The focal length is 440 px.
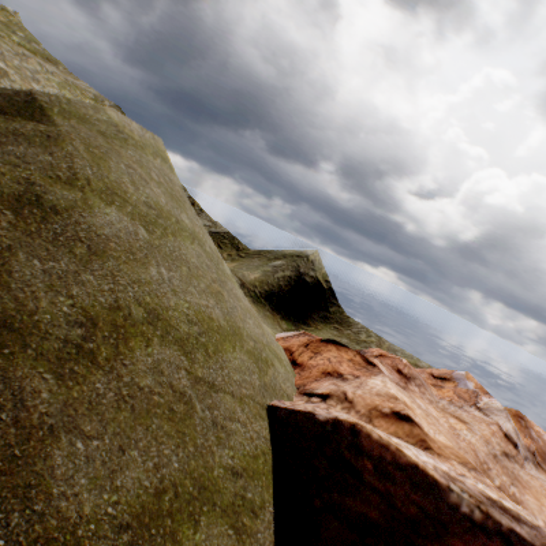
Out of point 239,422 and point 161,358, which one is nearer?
point 161,358

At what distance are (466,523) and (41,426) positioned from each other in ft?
31.4

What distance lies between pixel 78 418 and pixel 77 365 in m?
0.98

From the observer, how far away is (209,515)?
851cm

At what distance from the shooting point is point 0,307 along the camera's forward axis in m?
7.74

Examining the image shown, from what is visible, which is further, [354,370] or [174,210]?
[354,370]

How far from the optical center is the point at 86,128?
41.4 feet

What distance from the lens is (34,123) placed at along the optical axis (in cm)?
1138

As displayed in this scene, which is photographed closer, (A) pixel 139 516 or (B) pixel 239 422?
(A) pixel 139 516

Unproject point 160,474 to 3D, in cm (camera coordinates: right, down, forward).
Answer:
(-207, 376, 811)

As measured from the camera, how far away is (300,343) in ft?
58.4

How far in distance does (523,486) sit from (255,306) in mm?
17236

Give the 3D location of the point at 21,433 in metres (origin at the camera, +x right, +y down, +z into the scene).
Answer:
(-3.84, 2.48, 6.87)

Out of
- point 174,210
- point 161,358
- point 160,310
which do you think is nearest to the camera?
point 161,358

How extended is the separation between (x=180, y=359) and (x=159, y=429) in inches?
69.7

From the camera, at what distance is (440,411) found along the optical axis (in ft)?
57.6

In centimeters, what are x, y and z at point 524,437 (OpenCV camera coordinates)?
(1376, 902, 2257)

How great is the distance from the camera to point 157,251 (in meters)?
11.3

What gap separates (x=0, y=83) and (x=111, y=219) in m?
29.8

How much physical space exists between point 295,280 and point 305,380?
56.2 feet

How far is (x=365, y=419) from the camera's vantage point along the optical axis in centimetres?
1257

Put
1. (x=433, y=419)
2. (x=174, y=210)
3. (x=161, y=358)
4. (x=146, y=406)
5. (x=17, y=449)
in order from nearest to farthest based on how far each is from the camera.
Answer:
(x=17, y=449)
(x=146, y=406)
(x=161, y=358)
(x=174, y=210)
(x=433, y=419)

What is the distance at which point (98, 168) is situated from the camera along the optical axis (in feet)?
37.9
